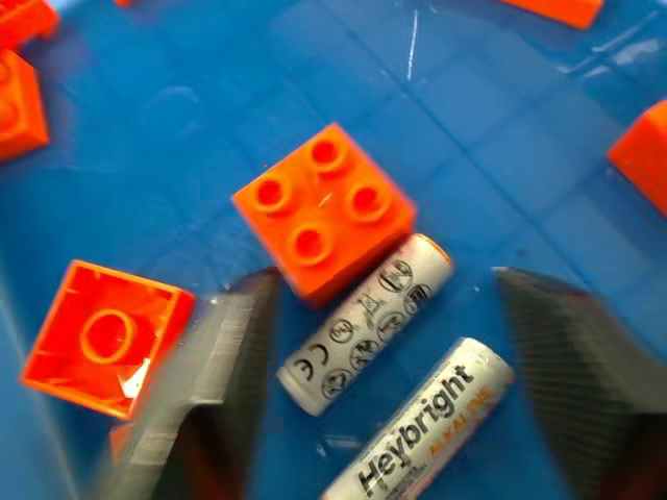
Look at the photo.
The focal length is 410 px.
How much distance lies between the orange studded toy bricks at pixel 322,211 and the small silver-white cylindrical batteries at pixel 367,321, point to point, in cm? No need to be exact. 3 cm.
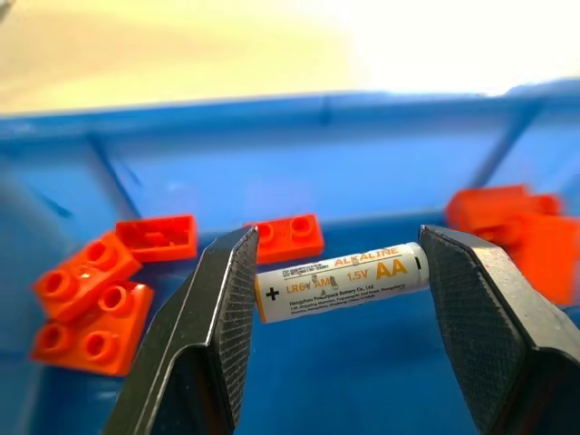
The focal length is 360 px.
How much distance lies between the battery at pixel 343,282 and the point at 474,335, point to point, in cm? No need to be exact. 4 cm.
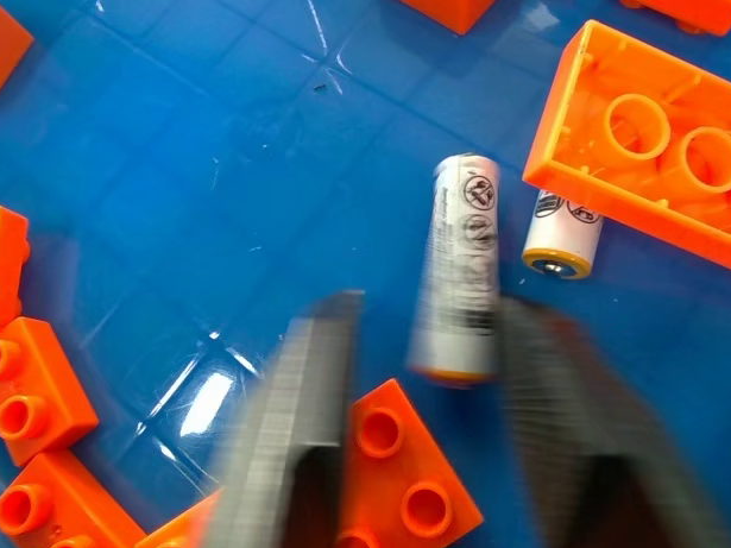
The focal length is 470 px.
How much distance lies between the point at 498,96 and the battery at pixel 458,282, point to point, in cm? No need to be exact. 6 cm.
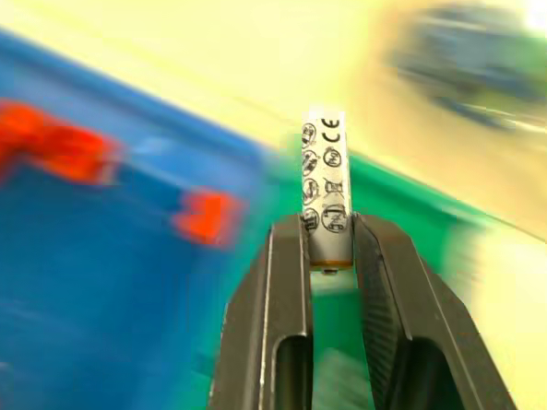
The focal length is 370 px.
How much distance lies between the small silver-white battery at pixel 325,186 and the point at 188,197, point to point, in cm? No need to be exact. 13 cm.
